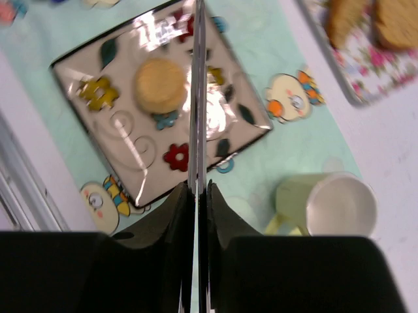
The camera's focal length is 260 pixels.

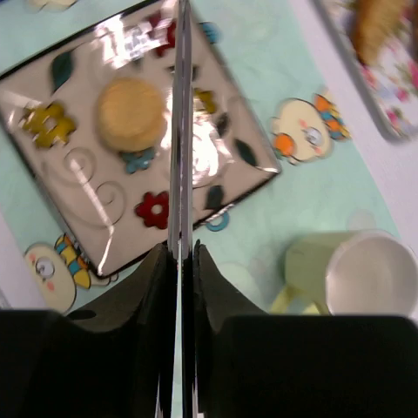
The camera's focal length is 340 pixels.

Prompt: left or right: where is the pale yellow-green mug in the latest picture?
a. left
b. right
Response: b. right

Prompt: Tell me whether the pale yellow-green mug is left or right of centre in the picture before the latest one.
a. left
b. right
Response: b. right

